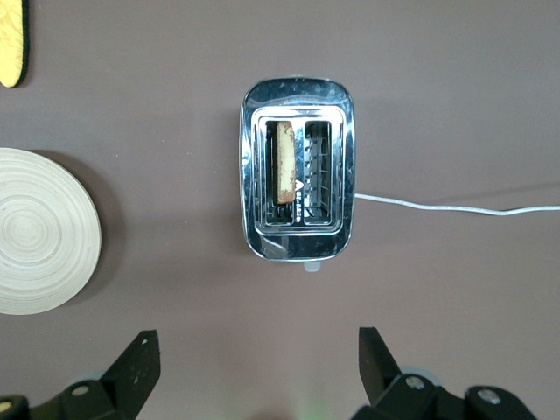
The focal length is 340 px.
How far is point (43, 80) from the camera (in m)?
0.596
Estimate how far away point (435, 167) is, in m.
0.639
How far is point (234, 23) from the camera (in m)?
0.590
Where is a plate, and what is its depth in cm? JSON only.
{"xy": [49, 220], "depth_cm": 62.0}
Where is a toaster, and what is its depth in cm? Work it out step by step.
Location: (296, 127)
Endpoints: (297, 76), (297, 262)
Apparent size = 262 − 76 = 186 px
Physical size ≈ 24.8 cm
Depth = focal length × physical size ÷ apparent size = 340 × 24.8 ÷ 186 = 45.3 cm
